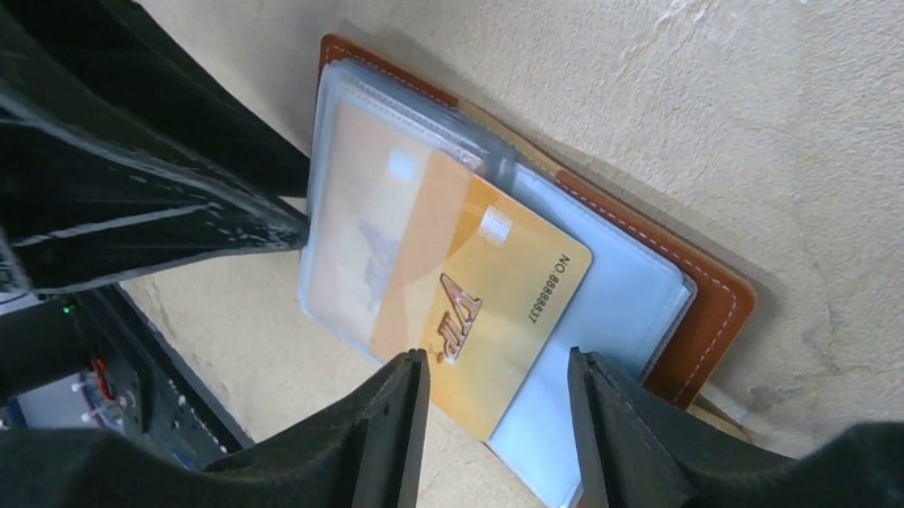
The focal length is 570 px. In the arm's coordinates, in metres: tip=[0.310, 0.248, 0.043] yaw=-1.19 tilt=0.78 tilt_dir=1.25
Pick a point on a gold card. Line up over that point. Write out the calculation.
Gold card: pixel (491, 268)
Spot straight below the gripper: (537, 313)
Gap right in the image ≈ -0.015 m
Gap up in the image ≈ 0.011 m
Image right, in the arm's axes = (cos(yaw), sin(yaw)) = (cos(-1.19), sin(-1.19)) = (0.372, -0.928)
Image up, in the arm's axes = (-sin(yaw), cos(yaw)) = (0.928, 0.372)
Move = gap right · image right + gap up · image up = -0.015 · (0.372, -0.928) + 0.011 · (0.928, 0.372) = (0.005, 0.018) m
New position = tip + move = (0.310, 0.248) + (0.005, 0.018) = (0.315, 0.266) m
Length of the move = √(0.005² + 0.018²) = 0.019 m
Lined up before moving (within 0.02 m)? 0.019 < 0.02, so yes
